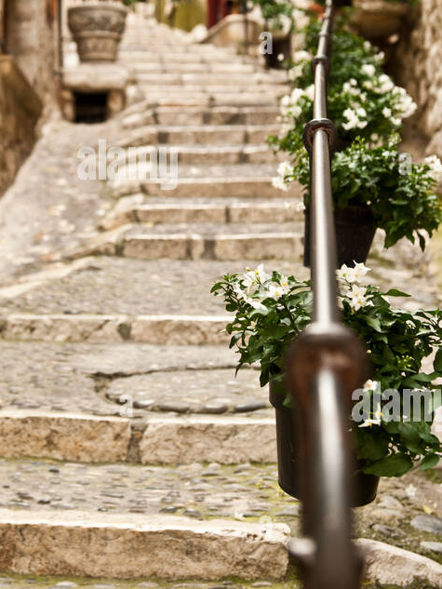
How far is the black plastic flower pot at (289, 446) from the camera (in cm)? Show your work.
Edge pixels: (269, 398), (375, 498)
Real size ≈ 25.8 cm
Apparent size = √((375 − 269)² + (498 − 398)²) = 146 px
Focal length ≈ 1020 px
Distance = focal length × real size ÷ apparent size = 1020 × 25.8 ÷ 146 = 180.2 cm
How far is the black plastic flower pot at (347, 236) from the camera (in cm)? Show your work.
Edge pixels: (304, 234), (375, 234)
Real size ≈ 20.7 cm
Apparent size = 375 − 304 = 71 px
Distance = focal length × real size ÷ apparent size = 1020 × 20.7 ÷ 71 = 297.4 cm
